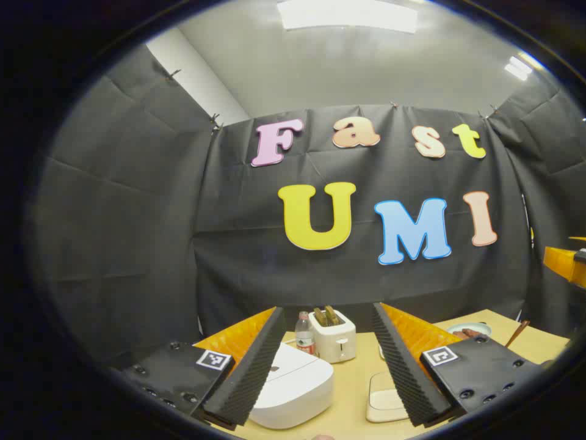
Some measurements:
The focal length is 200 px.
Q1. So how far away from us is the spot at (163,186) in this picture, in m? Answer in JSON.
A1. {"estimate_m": 0.859}

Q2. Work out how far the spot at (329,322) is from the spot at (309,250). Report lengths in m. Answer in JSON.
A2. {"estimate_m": 0.371}

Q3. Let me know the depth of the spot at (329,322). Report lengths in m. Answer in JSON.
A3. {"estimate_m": 0.606}

